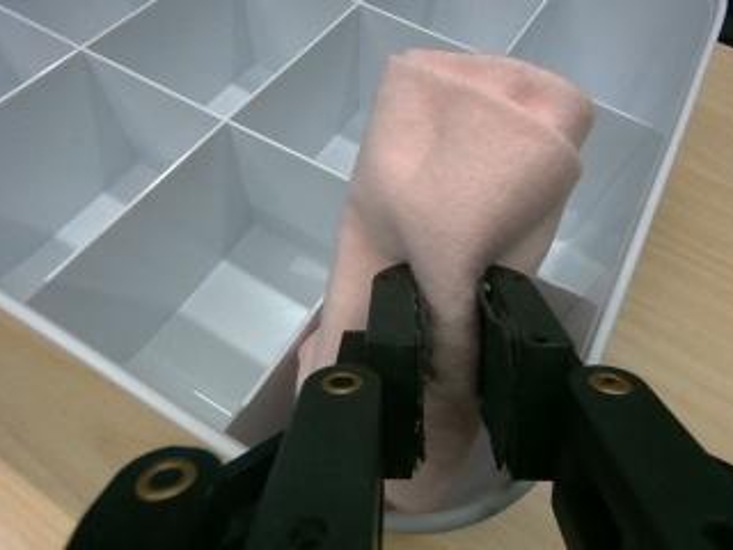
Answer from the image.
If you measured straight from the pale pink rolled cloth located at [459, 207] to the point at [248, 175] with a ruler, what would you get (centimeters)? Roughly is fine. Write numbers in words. Eleven centimetres.
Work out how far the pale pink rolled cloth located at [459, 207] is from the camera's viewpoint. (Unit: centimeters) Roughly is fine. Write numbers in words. Eight centimetres.
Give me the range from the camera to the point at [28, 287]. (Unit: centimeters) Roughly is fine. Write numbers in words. Nineteen centimetres.
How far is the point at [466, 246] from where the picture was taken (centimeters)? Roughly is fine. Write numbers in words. Eight centimetres.
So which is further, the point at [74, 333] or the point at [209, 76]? The point at [209, 76].
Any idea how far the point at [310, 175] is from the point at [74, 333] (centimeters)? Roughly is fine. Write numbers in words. Eight centimetres.
